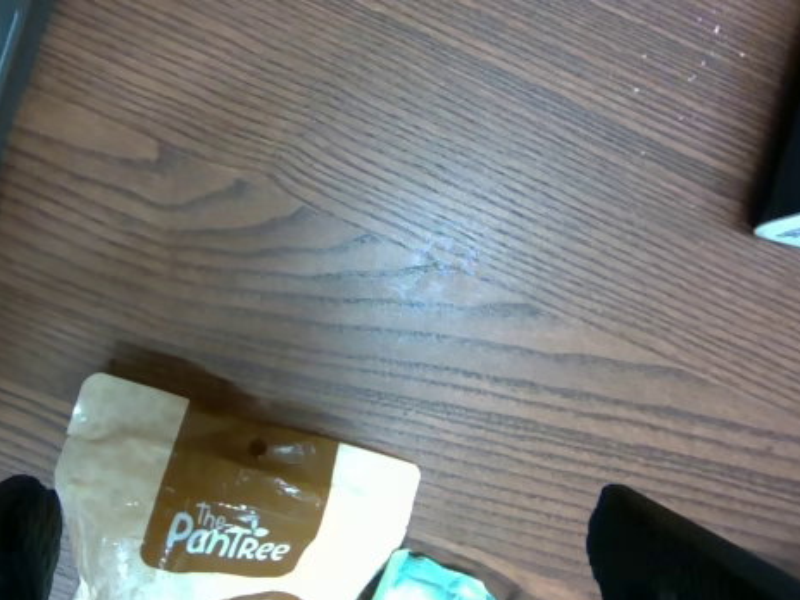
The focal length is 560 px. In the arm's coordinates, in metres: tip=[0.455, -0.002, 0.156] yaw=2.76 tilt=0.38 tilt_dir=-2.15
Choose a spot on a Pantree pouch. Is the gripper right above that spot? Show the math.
Pantree pouch: pixel (237, 516)
Where the gripper would land: (287, 357)
Offset right in the image ~ -0.021 m
Offset up in the image ~ -0.060 m
Image right, in the arm's axes = (cos(yaw), sin(yaw)) = (cos(2.76), sin(2.76)) = (-0.928, 0.372)
Image up, in the arm's axes = (-sin(yaw), cos(yaw)) = (-0.372, -0.928)
Move = offset right * image right + offset up * image up = -0.021 * (-0.928, 0.372) + (-0.060) * (-0.372, -0.928) = (0.042, 0.048) m
Goal = tip + move = (0.455, -0.002) + (0.042, 0.048) = (0.497, 0.046) m
Length of the move = sqrt(0.042**2 + 0.048**2) = 0.064 m
Lined up (within 0.02 m)? 0.064 >= 0.02, so no
